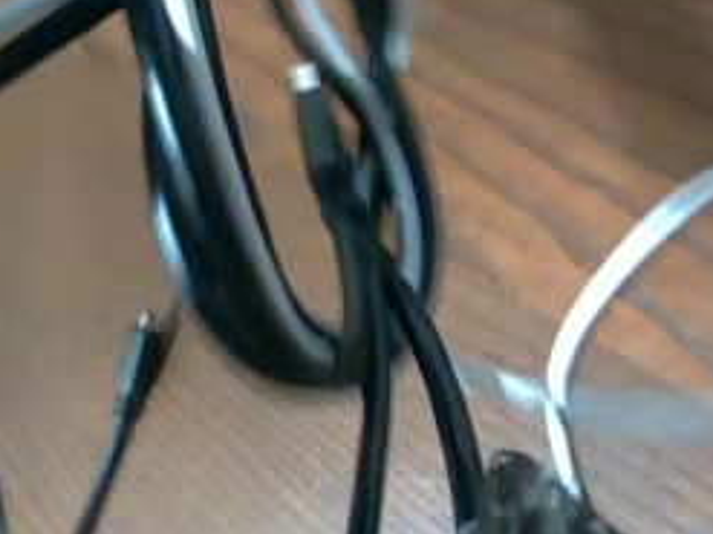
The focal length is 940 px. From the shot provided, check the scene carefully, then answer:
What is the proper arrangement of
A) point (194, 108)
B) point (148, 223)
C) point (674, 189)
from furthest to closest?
point (148, 223), point (674, 189), point (194, 108)

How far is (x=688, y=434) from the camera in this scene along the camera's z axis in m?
0.22

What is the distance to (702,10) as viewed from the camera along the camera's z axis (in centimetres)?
24.1

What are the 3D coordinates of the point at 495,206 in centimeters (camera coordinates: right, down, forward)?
(3.5, -1.6, 25.5)

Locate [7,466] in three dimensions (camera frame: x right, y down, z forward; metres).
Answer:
(-0.125, 0.072, 0.324)

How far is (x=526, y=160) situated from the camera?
254mm

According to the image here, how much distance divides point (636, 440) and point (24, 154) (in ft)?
0.84

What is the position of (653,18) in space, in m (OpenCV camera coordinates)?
(0.074, -0.063, 0.246)

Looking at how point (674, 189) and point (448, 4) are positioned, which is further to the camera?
point (448, 4)

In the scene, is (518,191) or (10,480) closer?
(518,191)

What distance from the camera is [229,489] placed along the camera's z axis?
27.5 cm

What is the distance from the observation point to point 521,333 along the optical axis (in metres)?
0.24

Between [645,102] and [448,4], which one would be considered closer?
[645,102]

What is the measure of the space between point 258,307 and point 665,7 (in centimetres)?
17.3

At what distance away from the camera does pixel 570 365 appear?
0.23 m

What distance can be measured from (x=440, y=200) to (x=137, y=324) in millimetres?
112

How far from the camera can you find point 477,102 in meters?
0.27

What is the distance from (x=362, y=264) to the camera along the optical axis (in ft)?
0.48

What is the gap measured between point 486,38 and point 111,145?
146 millimetres

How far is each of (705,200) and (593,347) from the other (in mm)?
43

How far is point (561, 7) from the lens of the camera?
259mm

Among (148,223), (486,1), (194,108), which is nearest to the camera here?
(194,108)

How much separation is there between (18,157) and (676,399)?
0.26 metres
